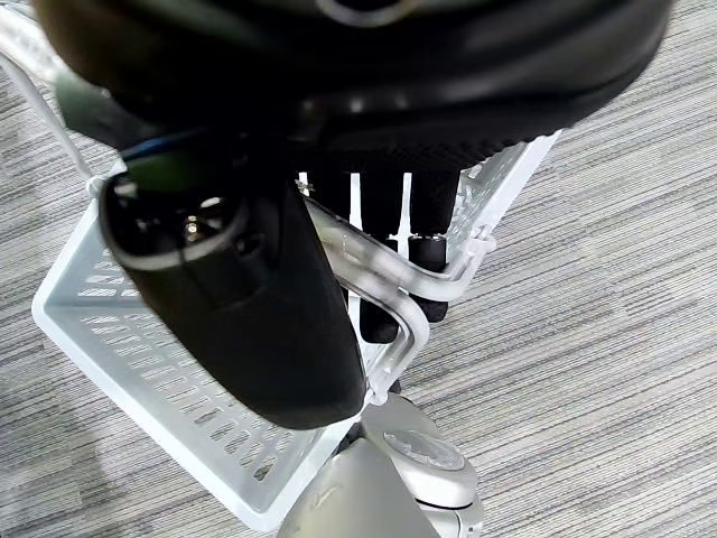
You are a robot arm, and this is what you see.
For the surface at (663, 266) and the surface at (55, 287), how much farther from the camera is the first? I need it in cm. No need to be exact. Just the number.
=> 34
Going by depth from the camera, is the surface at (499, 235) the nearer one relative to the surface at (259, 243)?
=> No
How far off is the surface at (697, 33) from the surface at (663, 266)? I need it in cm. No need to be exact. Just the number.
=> 51
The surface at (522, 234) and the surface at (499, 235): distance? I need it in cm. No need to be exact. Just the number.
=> 4
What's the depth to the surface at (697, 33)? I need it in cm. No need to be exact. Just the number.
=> 67
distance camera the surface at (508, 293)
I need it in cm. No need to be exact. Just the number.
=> 61
